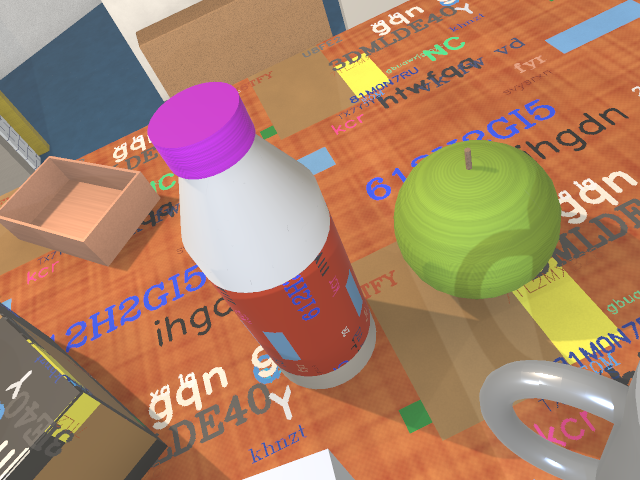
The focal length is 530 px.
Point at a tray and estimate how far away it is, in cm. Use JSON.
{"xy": [78, 208], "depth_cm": 39.0}
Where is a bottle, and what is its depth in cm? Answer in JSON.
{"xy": [264, 237], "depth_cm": 17.2}
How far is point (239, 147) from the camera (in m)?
0.16
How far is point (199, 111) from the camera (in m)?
0.16
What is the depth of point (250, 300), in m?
0.19
